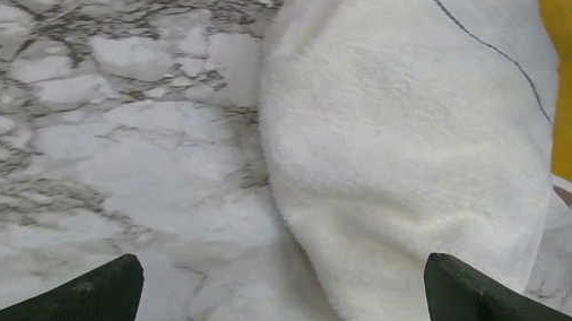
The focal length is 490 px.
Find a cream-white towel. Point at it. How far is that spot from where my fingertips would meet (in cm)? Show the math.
Where the fingertips would meet: at (282, 265), depth ≈ 14.9 cm
Cream-white towel: at (409, 67), depth ≈ 24.1 cm
Forward = object depth - fingertip depth = 24.1 - 14.9 = 9.2 cm
Right of the fingertips ≈ 5.8 cm
Down from the fingertips ≈ -8.6 cm
Total distance = sqrt(forward^2 + right^2 + down^2) = sqrt(9.2^2 + 5.8^2 + (-8.6)^2) = 13.9 cm
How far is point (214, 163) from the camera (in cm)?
26.1
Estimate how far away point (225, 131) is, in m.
0.264
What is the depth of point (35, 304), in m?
0.101
